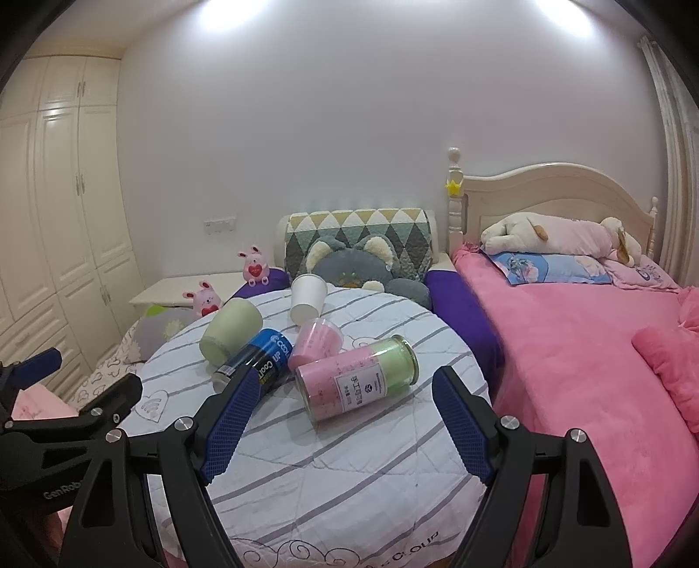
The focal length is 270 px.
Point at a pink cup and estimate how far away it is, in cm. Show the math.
Location: (319, 340)
Edges: (293, 348), (340, 331)
Span in the image = sqrt((340 - 293)^2 + (348 - 331)^2) = 50 px
True span: about 6.8 cm
Distance from the camera = focal length * true span / span in the image = 270 * 6.8 / 50 = 36.7 cm
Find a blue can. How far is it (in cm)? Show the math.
Location: (268, 351)
Edges: (239, 351), (272, 388)
Span in the image = sqrt((272 - 239)^2 + (388 - 351)^2) = 50 px
True span: about 6.2 cm
Distance from the camera = focal length * true span / span in the image = 270 * 6.2 / 50 = 33.5 cm
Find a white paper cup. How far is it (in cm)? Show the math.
Location: (309, 289)
Edges: (291, 298), (324, 300)
Span in the image = sqrt((324 - 291)^2 + (300 - 298)^2) = 33 px
True span: about 5.9 cm
Distance from the camera = focal length * true span / span in the image = 270 * 5.9 / 33 = 48.3 cm
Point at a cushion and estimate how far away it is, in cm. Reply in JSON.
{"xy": [520, 267], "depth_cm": 89.0}
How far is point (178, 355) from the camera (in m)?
0.408
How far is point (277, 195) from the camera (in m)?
1.308
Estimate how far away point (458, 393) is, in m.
0.093
